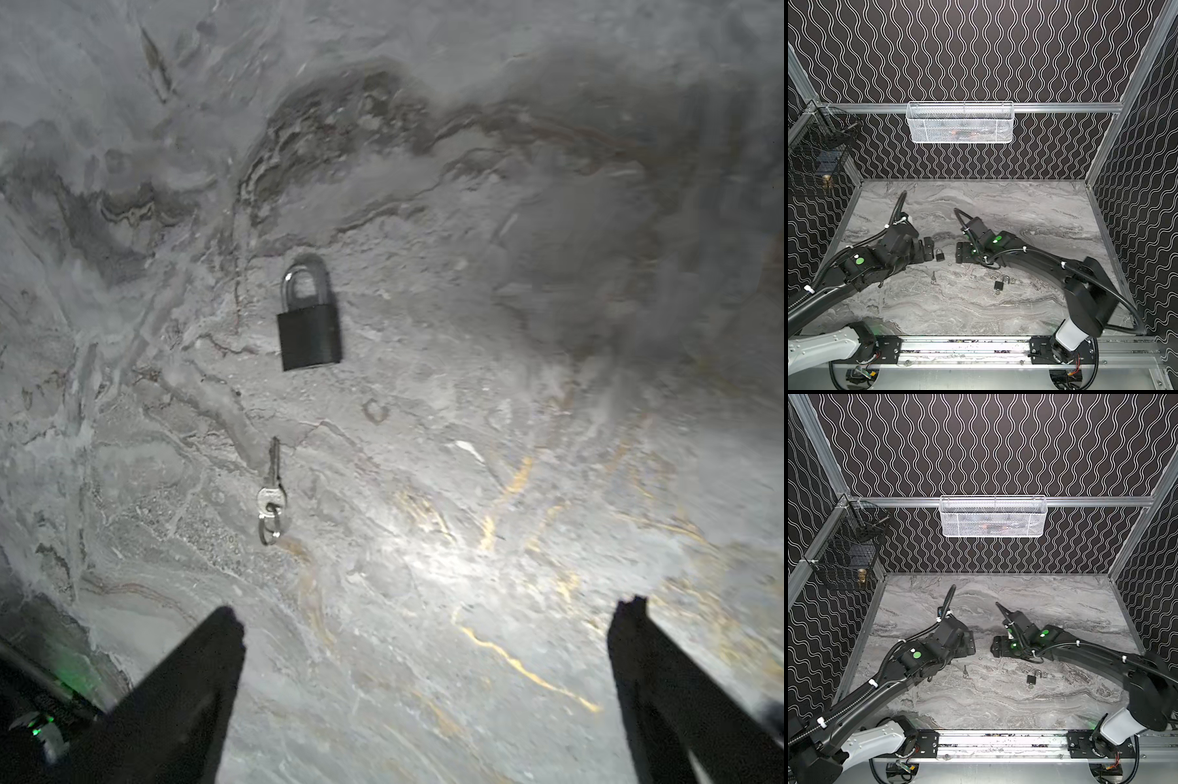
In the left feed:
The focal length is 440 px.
Question: By how much, and which way, is the lone silver key seen at (273, 491) off to the side of the gripper, in mm? Answer in a sentence.
Answer: Laterally, the lone silver key seen at (273, 491) lies away from the gripper tips by 82 mm to the left.

Question: By how much, and which way, is the small black padlock seen at (307, 331) off to the side of the gripper, in mm? Answer in a sentence.
Answer: Laterally, the small black padlock seen at (307, 331) lies away from the gripper tips by 57 mm to the left.

Question: The lone silver key seen at (273, 491) — how far ahead of the fingertips along the approach axis, in mm? Answer in a sentence.
Answer: The along-axis distance from the fingertips to the lone silver key seen at (273, 491) works out to 130 mm.

Question: Is the small black padlock seen at (307, 331) still farther away than 71 mm along the line the tool tip is pointing?
Answer: Yep

Question: Estimate the vertical offset, in the end effector's frame, from the end-effector axis to the small black padlock seen at (307, 331). In mm, please. Answer in a sentence.
Answer: In the end effector frame, the vertical misalignment between the approach axis and the small black padlock seen at (307, 331) is 10 mm up.

